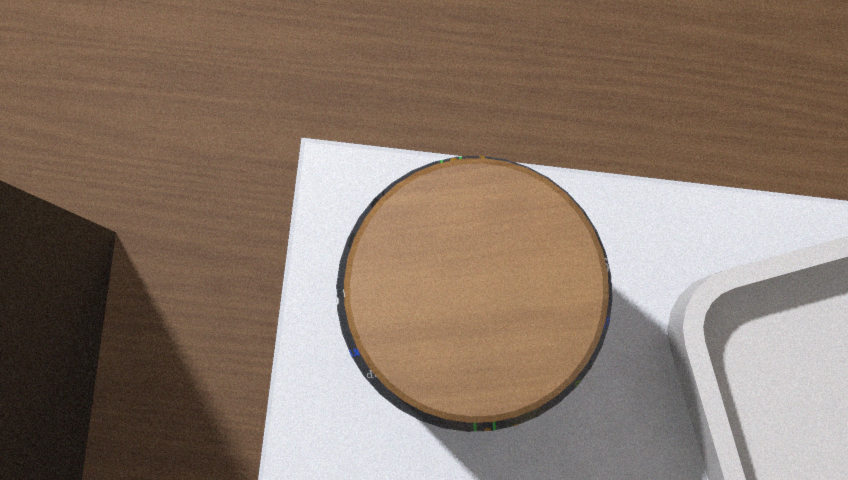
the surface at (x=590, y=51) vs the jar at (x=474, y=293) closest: jar at (x=474, y=293)
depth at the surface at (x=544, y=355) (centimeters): 43
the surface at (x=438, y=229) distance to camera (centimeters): 43
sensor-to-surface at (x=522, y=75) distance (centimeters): 136
